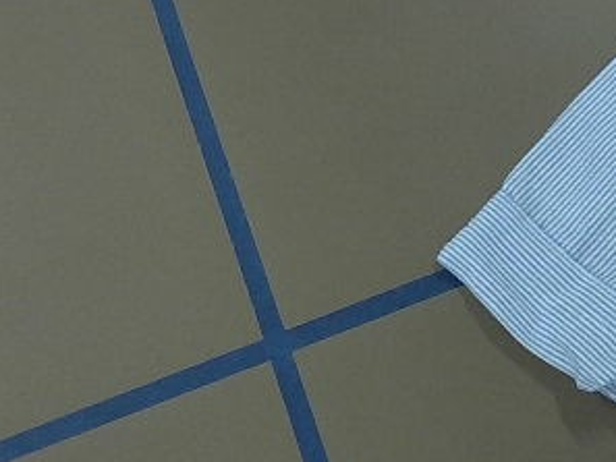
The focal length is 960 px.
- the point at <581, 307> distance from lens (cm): 41
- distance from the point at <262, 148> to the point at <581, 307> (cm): 16
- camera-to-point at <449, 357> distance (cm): 42
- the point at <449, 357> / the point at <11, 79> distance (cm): 25
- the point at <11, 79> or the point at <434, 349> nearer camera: point at <434, 349>
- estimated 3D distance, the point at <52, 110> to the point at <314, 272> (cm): 15
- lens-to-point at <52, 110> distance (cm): 48
